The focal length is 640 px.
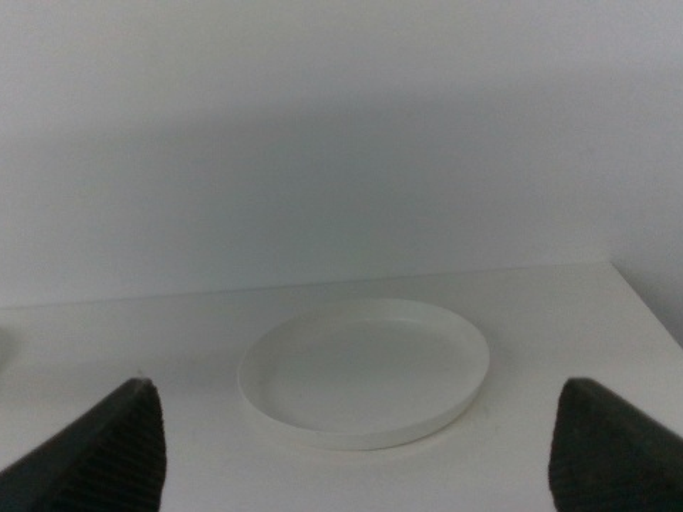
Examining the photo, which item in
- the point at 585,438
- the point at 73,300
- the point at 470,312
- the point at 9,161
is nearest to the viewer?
the point at 585,438

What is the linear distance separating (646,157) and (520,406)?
0.972 ft

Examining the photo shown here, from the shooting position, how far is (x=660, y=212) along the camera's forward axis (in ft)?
2.029

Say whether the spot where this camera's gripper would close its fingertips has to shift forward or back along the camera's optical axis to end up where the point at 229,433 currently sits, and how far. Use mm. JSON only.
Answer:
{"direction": "forward", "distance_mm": 315}

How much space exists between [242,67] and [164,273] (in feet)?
0.745

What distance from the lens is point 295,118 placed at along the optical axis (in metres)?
0.593

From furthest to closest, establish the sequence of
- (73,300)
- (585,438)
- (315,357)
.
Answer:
(73,300)
(315,357)
(585,438)

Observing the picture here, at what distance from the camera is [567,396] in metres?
0.114

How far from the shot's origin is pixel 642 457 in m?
0.091

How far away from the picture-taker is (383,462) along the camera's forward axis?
39.2 cm

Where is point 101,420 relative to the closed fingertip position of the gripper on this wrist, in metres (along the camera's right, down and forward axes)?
(-0.039, -0.008, -0.023)

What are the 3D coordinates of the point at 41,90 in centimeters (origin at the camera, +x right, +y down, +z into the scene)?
(-27.8, -15.4, 59.0)

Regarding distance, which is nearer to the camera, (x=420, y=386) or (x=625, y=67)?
(x=420, y=386)

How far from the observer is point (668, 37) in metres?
0.557

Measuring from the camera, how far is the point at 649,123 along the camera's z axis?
1.923 ft

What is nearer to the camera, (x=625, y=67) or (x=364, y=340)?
(x=364, y=340)

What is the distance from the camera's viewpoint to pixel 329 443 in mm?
404

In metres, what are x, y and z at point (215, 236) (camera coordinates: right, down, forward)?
(-0.127, -0.019, 0.643)

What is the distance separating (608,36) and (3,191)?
58.0 cm

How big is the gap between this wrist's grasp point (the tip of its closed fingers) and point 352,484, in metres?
0.277

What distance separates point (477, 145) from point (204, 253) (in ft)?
0.944

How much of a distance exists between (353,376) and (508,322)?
0.485 ft

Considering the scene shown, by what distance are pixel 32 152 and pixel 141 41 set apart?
0.518 feet

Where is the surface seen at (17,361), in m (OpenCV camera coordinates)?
(-0.289, 0.095, 0.564)

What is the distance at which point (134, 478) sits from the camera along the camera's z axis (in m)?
0.102

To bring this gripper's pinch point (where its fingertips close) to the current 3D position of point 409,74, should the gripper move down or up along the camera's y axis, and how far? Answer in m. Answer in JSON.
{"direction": "up", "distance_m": 0.194}
